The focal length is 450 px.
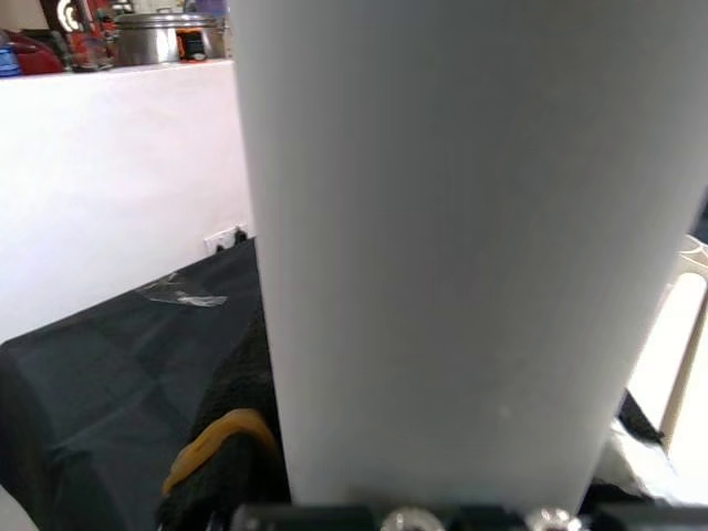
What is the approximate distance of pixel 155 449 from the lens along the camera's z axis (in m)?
0.296

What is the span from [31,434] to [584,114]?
0.409 meters

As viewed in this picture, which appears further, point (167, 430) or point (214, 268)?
point (214, 268)

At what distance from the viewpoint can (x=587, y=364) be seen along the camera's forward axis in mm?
53

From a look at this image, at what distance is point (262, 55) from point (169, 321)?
0.409 meters

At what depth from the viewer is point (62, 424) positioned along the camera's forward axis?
318 mm

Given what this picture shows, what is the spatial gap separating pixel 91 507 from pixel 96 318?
199mm

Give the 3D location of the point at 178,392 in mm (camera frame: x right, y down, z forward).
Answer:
(-135, 98, 337)

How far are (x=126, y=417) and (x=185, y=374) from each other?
50mm

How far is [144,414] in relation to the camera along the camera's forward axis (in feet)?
1.053

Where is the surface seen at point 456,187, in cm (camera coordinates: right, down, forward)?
(1.0, -0.7, 4.2)

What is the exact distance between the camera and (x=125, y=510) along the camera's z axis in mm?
264

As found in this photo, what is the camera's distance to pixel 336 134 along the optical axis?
42mm

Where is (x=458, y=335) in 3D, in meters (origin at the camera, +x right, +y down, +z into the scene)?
(0.011, 0.008, 0.049)

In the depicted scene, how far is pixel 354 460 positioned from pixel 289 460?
0.038 ft

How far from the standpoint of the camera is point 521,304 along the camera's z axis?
0.047 metres

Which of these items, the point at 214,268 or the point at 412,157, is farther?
the point at 214,268

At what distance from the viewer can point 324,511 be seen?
54 millimetres

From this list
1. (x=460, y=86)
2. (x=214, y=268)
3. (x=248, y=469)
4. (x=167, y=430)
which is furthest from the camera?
(x=214, y=268)

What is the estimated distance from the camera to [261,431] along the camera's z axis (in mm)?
65

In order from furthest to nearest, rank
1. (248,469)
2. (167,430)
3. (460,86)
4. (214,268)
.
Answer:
(214,268)
(167,430)
(248,469)
(460,86)

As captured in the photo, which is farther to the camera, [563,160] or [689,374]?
[689,374]

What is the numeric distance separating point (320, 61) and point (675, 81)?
0.103ft
